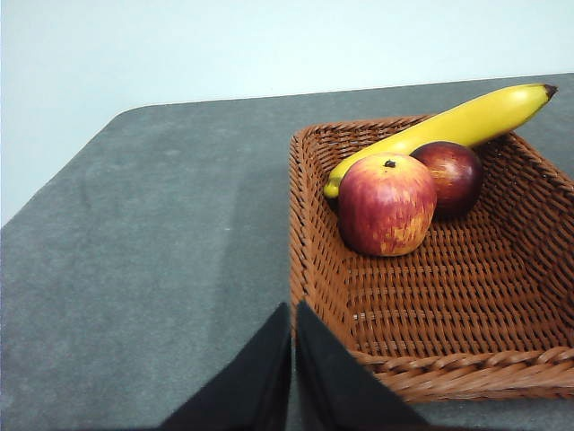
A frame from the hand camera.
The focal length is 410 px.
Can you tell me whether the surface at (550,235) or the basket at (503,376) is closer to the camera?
basket at (503,376)
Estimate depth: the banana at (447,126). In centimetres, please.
35.3
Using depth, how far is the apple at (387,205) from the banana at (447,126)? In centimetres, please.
12.8
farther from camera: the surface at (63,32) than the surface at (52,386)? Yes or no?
yes
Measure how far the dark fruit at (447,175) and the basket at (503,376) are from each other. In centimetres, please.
17.5
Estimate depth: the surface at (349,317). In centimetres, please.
26.0
